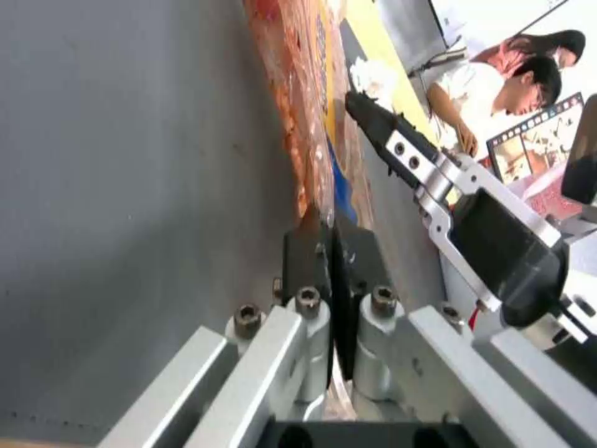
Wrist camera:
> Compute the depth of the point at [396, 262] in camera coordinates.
28.4 cm
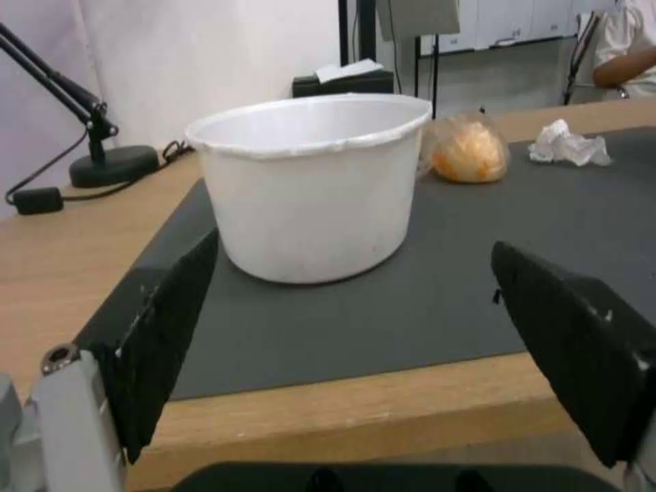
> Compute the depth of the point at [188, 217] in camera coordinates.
40.2 cm
